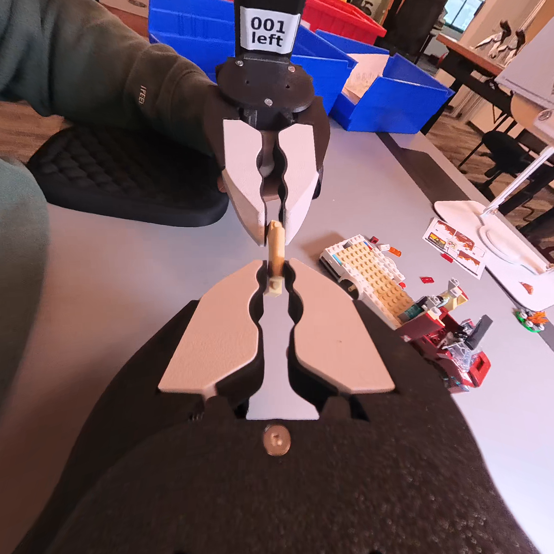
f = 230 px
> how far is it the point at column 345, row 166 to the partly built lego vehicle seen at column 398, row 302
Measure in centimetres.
28
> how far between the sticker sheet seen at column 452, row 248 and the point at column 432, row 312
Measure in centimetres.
24
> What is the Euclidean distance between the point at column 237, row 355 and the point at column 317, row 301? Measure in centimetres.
4
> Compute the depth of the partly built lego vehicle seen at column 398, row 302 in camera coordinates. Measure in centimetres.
24
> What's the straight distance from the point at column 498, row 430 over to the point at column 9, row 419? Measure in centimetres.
37
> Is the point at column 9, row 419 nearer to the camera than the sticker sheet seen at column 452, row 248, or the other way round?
point at column 9, row 419
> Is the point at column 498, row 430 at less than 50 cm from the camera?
Yes
